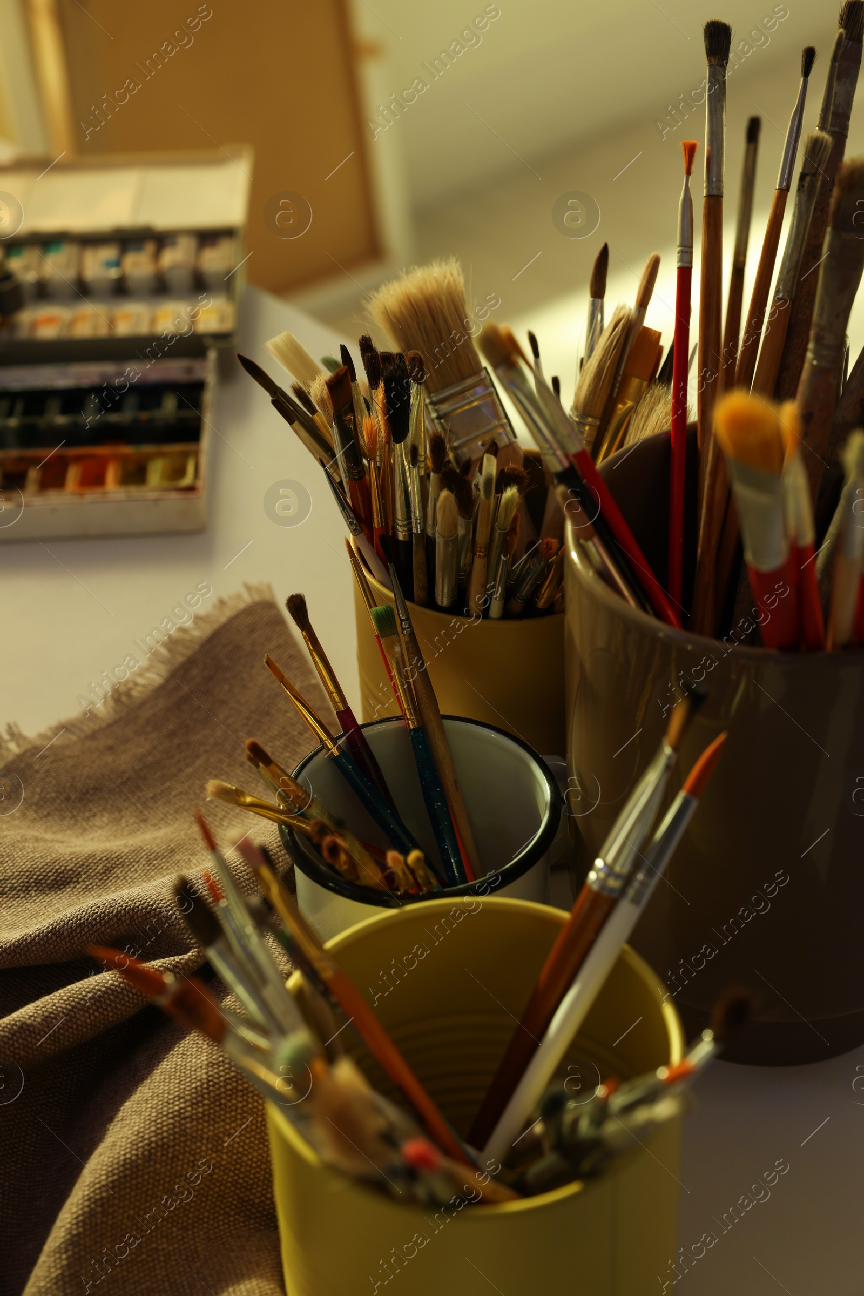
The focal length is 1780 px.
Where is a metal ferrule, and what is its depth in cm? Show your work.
Position in the image: (631, 827)
Endpoints: (601, 892), (670, 747)
Size in the image = √((670 − 601)² + (892 − 747)²) = 161 px
Actual size ≈ 4.1 cm
Depth = focal length × actual size ÷ size in the image = 1780 × 4.1 ÷ 161 = 45.3 cm
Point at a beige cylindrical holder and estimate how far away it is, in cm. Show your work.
Position in the image: (476, 669)
Endpoints: (359, 638), (561, 692)
Size in the image = √((561 − 359)² + (692 − 638)²) = 209 px
Actual size ≈ 7.4 cm
Depth = focal length × actual size ÷ size in the image = 1780 × 7.4 ÷ 209 = 63.0 cm
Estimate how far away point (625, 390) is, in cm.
64.2
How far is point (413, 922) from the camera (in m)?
0.504
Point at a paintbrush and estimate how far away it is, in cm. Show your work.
Position in the image: (710, 330)
Endpoints: (705, 631), (715, 20)
Size in the image = √((715 − 705)² + (631 − 20)²) = 611 px
Actual size ≈ 19.2 cm
Depth = focal length × actual size ÷ size in the image = 1780 × 19.2 ÷ 611 = 55.9 cm
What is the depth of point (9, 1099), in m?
0.579
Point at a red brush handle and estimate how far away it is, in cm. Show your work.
Position in the image: (679, 434)
Endpoints: (674, 603), (684, 266)
Size in the image = √((684 − 674)² + (603 − 266)²) = 337 px
Actual size ≈ 10.8 cm
Depth = focal length × actual size ÷ size in the image = 1780 × 10.8 ÷ 337 = 57.0 cm
